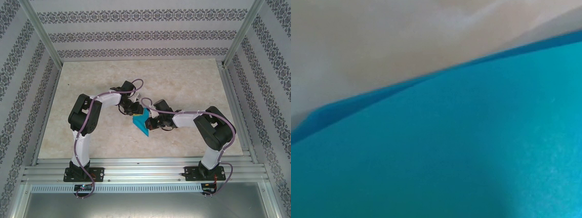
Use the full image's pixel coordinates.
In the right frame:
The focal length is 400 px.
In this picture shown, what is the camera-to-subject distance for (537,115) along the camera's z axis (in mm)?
85

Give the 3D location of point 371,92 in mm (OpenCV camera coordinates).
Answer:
(-11, -3, 70)

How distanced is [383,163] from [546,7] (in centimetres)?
4.4

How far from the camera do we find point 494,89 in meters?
0.08

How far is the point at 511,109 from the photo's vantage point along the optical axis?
0.08 meters

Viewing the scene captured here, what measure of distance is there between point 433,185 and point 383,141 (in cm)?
1.5

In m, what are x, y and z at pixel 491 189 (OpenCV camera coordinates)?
(0.012, 0.018, 0.086)

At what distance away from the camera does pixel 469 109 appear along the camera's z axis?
7.8cm

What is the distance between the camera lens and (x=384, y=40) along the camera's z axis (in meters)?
0.07

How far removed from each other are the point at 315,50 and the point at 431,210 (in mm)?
38

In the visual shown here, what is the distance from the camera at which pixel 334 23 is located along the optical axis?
0.06 metres

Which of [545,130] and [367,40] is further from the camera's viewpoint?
[545,130]

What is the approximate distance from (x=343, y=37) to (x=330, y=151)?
1.9 centimetres

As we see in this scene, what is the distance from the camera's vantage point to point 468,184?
8.3 centimetres

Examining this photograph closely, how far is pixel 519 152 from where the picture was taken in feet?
0.28

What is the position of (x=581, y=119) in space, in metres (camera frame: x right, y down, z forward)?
(0.034, 0.002, 0.092)

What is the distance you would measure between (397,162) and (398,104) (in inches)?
0.42

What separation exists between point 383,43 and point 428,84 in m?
0.01

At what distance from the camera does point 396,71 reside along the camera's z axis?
7.0 cm

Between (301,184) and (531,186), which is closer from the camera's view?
(301,184)

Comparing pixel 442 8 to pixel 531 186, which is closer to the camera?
pixel 442 8
